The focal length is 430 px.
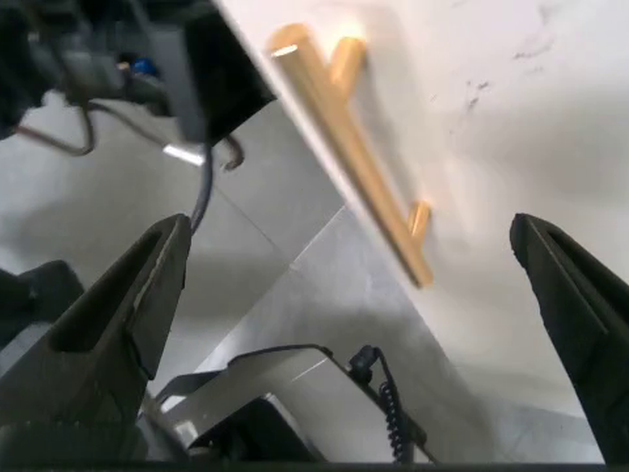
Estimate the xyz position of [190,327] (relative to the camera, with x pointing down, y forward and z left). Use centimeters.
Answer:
(19.0, 89.8, 25.8)

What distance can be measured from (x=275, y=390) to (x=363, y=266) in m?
0.37

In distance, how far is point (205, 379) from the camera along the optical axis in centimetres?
68.4

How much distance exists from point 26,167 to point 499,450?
0.80 meters

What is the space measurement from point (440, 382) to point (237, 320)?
0.46 m

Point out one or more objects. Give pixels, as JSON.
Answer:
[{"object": "handle", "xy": [355, 156]}]

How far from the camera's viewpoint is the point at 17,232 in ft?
2.05

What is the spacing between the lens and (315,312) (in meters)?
0.91

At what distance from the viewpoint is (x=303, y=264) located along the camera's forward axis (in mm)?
977

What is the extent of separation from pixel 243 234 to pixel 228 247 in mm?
38

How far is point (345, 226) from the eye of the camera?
0.97 meters

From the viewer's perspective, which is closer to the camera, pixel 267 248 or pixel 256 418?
pixel 256 418

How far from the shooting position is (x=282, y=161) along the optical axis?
0.80m

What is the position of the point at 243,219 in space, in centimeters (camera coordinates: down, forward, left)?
(-3.1, 82.0, 13.5)

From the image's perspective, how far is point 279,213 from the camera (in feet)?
2.82

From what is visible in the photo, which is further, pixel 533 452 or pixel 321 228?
pixel 321 228

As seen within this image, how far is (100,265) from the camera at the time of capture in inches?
28.33
